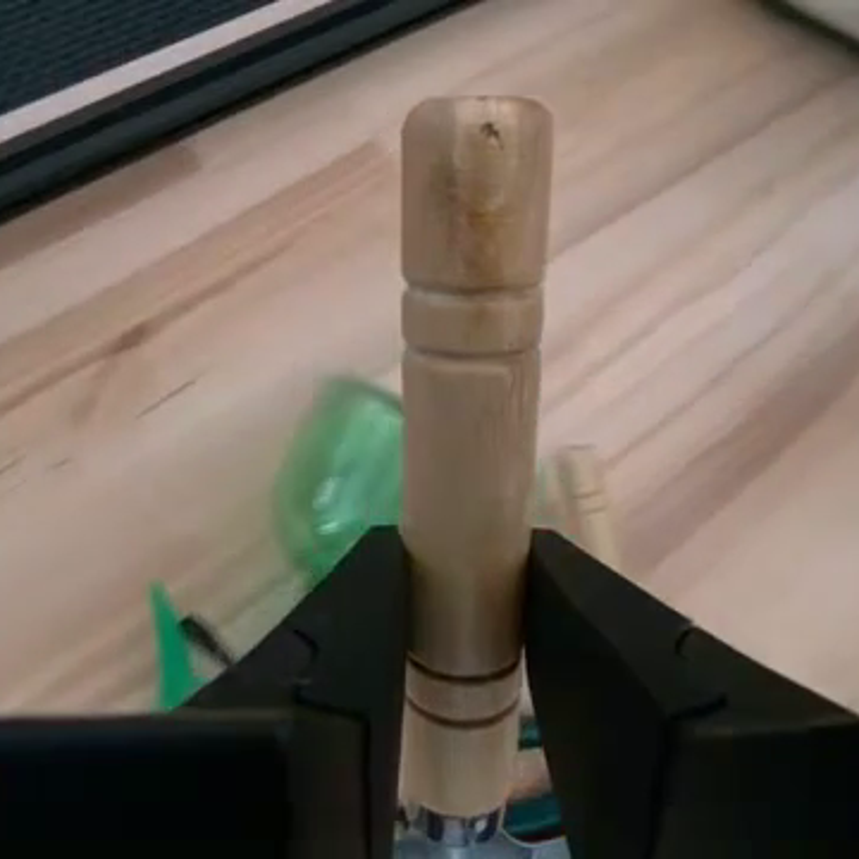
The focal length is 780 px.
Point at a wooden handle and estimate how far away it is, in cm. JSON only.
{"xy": [476, 139], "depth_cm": 8.0}
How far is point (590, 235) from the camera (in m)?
0.38
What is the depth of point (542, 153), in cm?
8.3
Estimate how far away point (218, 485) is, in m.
0.31
